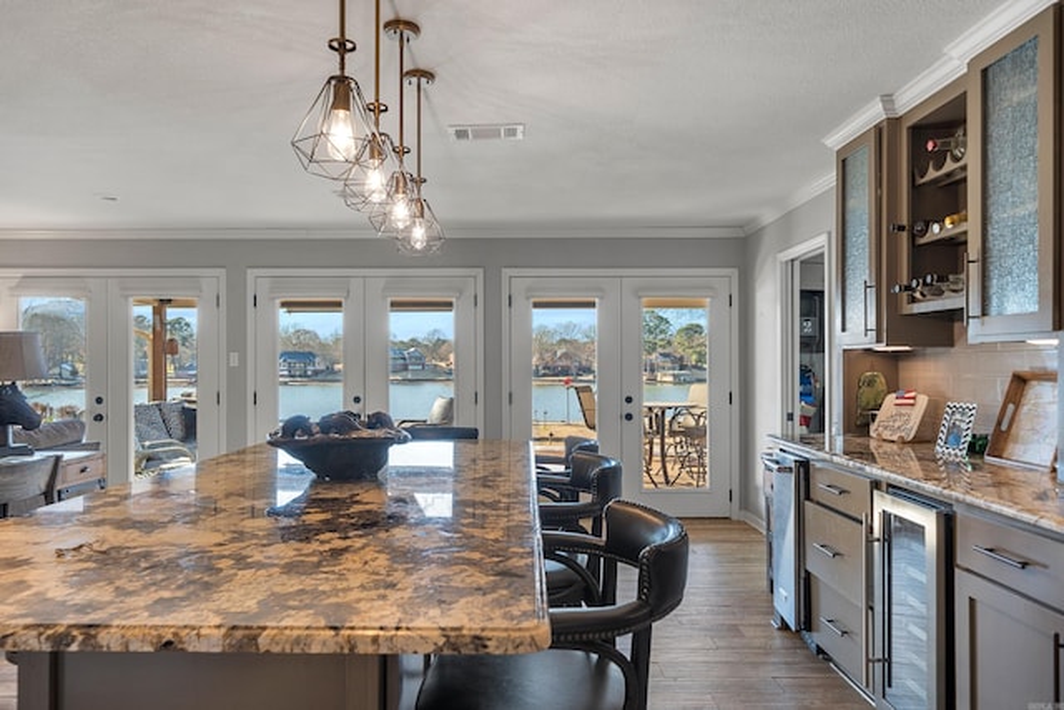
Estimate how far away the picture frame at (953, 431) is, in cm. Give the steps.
Endpoints: (961, 401), (949, 460)
Real span ≈ 23.1 cm
Apparent span = √((961 − 949)² + (460 − 401)²) = 60 px
Focal length ≈ 670 px
Distance = focal length × real span / apparent span = 670 × 23.1 / 60 = 258.0 cm
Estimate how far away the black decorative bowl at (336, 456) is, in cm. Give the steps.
Endpoints: (268, 444), (406, 436)
Real span ≈ 37.2 cm
Apparent span = √((406 − 268)² + (444 − 436)²) = 138 px
Distance = focal length × real span / apparent span = 670 × 37.2 / 138 = 180.6 cm
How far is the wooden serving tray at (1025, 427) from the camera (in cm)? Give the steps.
Endpoints: (1023, 370), (1023, 466)
Real span ≈ 34.0 cm
Apparent span = 466 − 370 = 96 px
Distance = focal length × real span / apparent span = 670 × 34.0 / 96 = 237.3 cm
